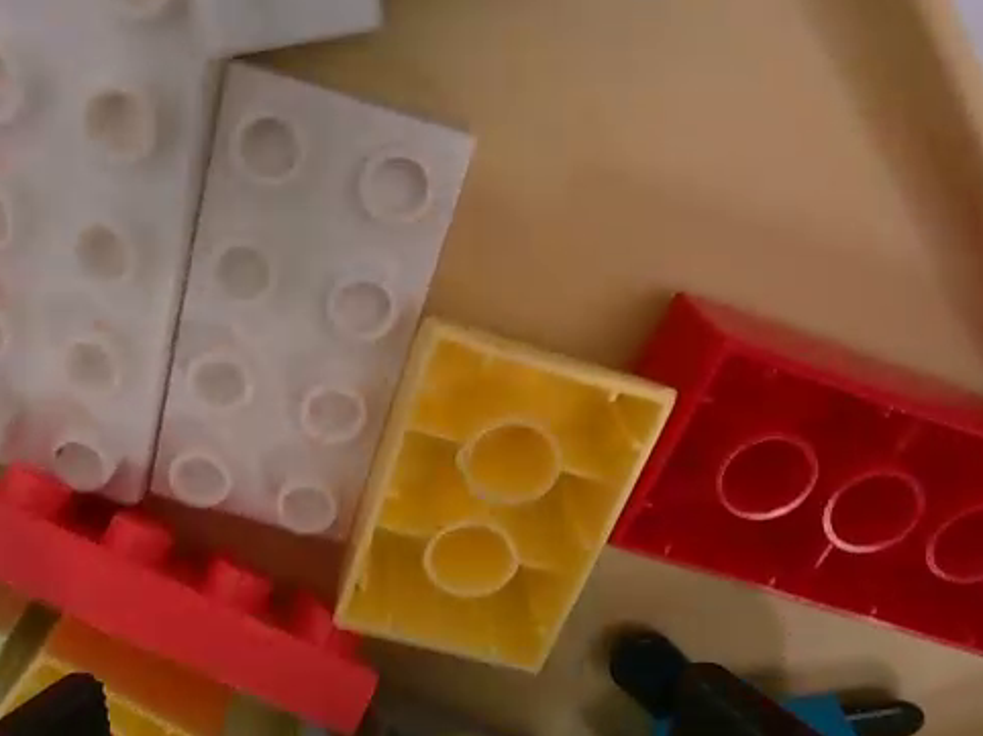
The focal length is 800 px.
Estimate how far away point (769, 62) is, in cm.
10.1
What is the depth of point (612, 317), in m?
0.117
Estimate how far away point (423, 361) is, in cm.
10.1
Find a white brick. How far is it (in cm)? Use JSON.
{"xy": [313, 308], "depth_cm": 10.7}
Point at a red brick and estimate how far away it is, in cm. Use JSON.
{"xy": [853, 482], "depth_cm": 10.4}
